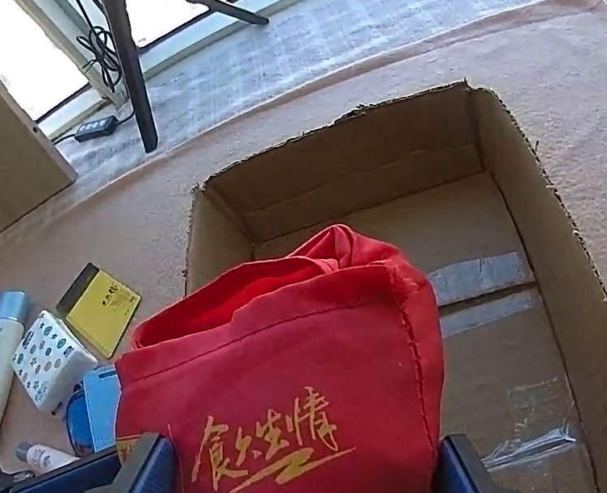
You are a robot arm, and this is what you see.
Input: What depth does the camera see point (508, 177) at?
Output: 23.9cm
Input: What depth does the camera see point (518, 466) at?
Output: 18.0cm
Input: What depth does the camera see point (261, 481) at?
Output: 9.8cm
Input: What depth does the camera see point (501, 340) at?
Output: 21.7cm
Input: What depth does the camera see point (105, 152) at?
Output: 50.2cm
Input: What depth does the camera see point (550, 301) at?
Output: 20.9cm
